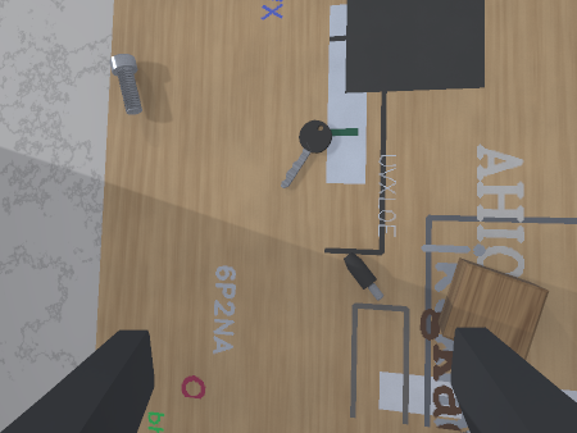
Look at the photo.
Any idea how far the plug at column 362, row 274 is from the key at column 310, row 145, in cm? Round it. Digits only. 9
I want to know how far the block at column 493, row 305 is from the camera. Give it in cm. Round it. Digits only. 25
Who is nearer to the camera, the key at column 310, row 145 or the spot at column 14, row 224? key at column 310, row 145
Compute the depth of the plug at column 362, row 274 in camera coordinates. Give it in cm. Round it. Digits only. 30
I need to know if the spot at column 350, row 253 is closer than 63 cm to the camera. yes
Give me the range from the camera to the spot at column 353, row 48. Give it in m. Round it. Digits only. 0.31
